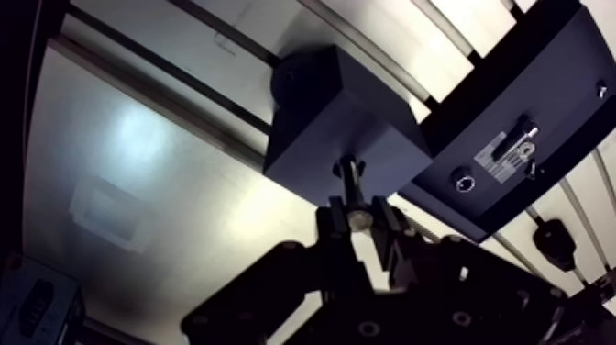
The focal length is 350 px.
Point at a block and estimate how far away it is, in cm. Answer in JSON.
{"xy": [339, 119], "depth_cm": 18.6}
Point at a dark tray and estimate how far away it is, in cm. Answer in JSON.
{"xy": [550, 72], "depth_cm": 21.5}
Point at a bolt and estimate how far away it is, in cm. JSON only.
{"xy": [348, 181], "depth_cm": 18.8}
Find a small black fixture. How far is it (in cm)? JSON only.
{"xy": [553, 245], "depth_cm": 33.1}
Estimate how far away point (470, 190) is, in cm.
29.7
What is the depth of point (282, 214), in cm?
31.9
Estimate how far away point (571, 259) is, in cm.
33.4
